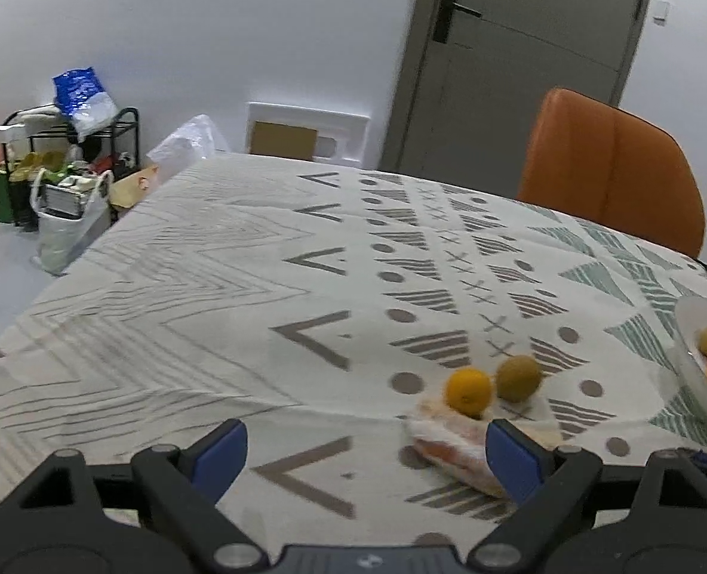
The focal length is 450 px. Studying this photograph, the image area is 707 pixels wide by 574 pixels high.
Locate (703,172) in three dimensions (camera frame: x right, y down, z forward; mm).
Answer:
(1043, -370, 997)

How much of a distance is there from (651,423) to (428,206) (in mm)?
288

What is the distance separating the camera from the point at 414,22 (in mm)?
1370

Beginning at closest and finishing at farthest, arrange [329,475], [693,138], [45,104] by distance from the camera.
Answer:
[329,475]
[693,138]
[45,104]

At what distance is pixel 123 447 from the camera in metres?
0.163

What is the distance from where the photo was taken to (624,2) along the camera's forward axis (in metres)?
1.221

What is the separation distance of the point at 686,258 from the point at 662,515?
622 millimetres

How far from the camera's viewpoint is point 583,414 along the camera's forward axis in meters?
0.227

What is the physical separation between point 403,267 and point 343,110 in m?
1.402

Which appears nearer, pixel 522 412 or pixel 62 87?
pixel 522 412

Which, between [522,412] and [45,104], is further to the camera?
[45,104]

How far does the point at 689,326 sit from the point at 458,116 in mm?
1431

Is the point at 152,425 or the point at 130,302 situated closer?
the point at 152,425

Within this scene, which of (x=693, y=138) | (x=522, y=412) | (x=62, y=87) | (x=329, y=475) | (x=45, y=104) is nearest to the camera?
(x=329, y=475)

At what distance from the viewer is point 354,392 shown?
21.7cm

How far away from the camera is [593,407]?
23.3 centimetres

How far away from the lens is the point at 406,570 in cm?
5.3

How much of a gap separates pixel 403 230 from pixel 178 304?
20.3 cm

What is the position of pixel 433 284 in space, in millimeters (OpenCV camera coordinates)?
(56, -2, 307)

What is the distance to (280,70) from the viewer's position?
148.0 cm

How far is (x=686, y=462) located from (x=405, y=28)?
163.0 cm

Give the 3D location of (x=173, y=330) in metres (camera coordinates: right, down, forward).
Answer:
(-0.098, 0.022, 0.227)

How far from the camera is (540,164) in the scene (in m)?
0.642
